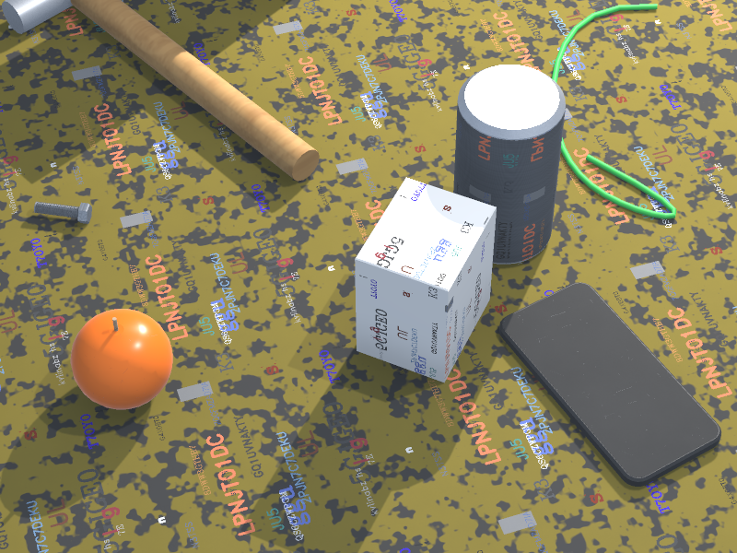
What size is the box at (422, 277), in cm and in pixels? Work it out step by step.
Real size ≈ 11.3 cm
Edges: (391, 363), (453, 192)
Size in the image = sqrt((453 - 391)^2 + (363 - 192)^2) = 182 px
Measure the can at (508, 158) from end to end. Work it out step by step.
Real size ≈ 13.2 cm
Edges: (504, 264), (513, 65)
Size in the image = sqrt((513 - 504)^2 + (264 - 65)^2) = 199 px
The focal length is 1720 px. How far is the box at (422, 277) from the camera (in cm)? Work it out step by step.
Depth = focal length * real size / size in the image = 1720 * 11.3 / 182 = 106.8 cm
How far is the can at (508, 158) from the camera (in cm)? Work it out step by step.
Depth = focal length * real size / size in the image = 1720 * 13.2 / 199 = 114.1 cm
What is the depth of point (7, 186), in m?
1.172
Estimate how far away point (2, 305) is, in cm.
110.3
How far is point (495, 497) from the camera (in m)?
1.005
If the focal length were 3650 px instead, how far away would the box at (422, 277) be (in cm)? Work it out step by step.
Depth = focal length * real size / size in the image = 3650 * 11.3 / 182 = 226.6 cm
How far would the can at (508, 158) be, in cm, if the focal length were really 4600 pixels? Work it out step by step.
Depth = focal length * real size / size in the image = 4600 * 13.2 / 199 = 305.1 cm
